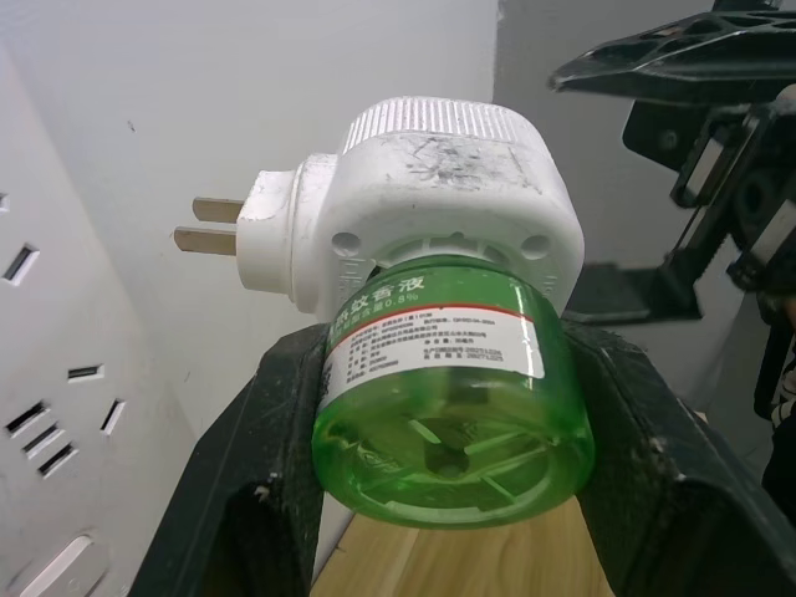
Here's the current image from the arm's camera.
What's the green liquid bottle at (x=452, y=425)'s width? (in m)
It measures about 0.037 meters.

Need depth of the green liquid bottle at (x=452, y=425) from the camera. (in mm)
Depth: 65 millimeters.

